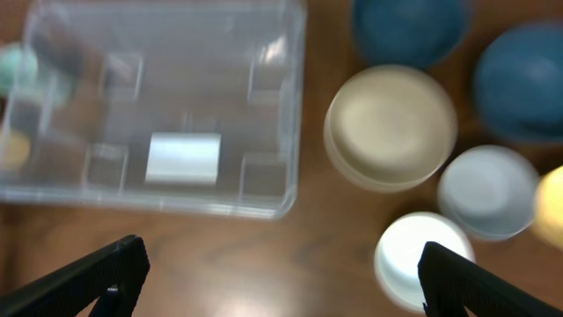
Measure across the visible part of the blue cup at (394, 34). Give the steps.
Physical span ≈ 15.8 cm
Opposite edges: (354, 34), (464, 34)
Span in the image = 464 - 354 = 110 px
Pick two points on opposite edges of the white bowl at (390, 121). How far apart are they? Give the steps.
Physical span ≈ 17.5 cm
Opposite edges: (345, 84), (433, 172)
Span in the image = sqrt((433 - 345)^2 + (172 - 84)^2) = 124 px
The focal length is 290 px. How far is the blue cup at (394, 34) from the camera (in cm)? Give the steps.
Distance = focal length * physical span / span in the image = 290 * 15.8 / 110 = 41.7 cm
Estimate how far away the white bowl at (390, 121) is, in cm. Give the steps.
Distance = focal length * physical span / span in the image = 290 * 17.5 / 124 = 40.9 cm
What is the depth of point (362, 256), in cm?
41.7
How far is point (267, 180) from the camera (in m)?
0.45
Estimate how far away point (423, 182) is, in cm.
42.4
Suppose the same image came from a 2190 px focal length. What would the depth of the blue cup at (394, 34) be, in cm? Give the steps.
Distance = focal length * physical span / span in the image = 2190 * 15.8 / 110 = 314.6 cm
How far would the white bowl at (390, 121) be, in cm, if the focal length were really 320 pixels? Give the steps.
Distance = focal length * physical span / span in the image = 320 * 17.5 / 124 = 45.2 cm
